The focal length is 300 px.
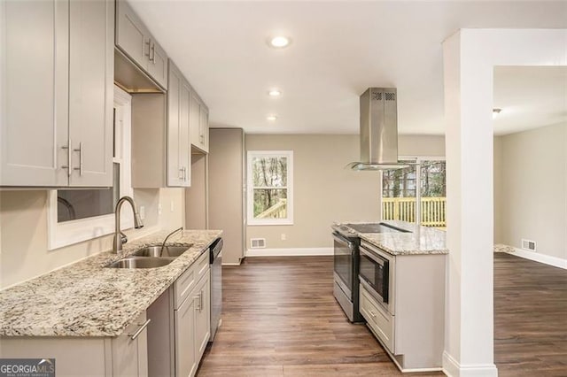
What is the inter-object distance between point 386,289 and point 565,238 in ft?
14.7

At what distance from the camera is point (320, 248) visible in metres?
6.17

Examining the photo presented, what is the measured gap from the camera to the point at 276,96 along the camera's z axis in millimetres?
3580

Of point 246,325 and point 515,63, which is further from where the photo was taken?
point 246,325

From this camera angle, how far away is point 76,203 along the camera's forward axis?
1817 mm

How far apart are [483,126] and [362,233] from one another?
1.46 meters

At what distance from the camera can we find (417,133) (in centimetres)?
606

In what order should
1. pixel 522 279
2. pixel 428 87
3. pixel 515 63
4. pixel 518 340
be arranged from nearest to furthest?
pixel 515 63
pixel 518 340
pixel 428 87
pixel 522 279

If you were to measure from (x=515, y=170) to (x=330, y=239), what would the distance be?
3870 millimetres

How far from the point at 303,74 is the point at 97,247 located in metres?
2.25

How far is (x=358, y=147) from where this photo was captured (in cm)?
616

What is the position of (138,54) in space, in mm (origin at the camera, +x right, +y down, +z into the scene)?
(-921, -853, 1886)

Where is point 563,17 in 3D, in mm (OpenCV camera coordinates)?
(1837, -1126, 1949)

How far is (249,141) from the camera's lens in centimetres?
612

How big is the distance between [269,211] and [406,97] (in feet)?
11.5

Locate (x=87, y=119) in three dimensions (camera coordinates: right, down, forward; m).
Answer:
(-0.88, -0.31, 1.33)

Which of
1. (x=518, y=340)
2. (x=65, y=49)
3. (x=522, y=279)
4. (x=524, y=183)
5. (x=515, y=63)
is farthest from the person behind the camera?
(x=524, y=183)

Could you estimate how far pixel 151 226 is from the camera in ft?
9.70

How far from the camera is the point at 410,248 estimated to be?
7.55 feet

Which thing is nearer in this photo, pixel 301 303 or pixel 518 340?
pixel 518 340

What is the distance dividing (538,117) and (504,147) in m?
1.79

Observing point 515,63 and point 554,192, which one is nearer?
point 515,63

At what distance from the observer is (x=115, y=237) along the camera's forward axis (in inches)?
81.7
